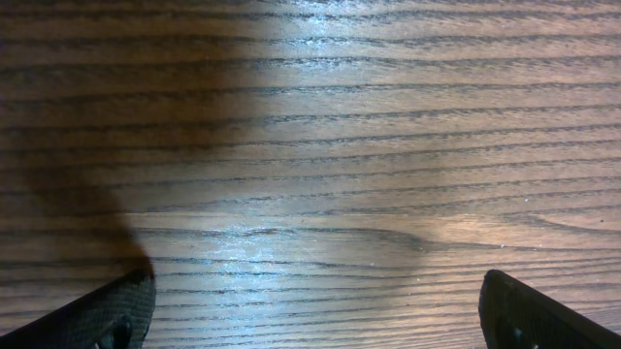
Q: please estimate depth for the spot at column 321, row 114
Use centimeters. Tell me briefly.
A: Close to 9.0 centimetres.
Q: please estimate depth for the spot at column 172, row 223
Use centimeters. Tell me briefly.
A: Close to 9.2 centimetres.
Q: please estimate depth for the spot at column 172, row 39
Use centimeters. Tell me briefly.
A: Close to 7.5 centimetres.
